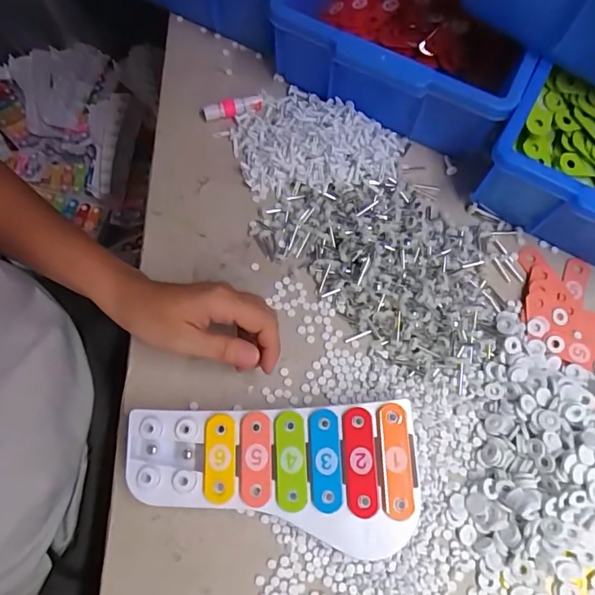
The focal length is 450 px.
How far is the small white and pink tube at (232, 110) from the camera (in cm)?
48.7
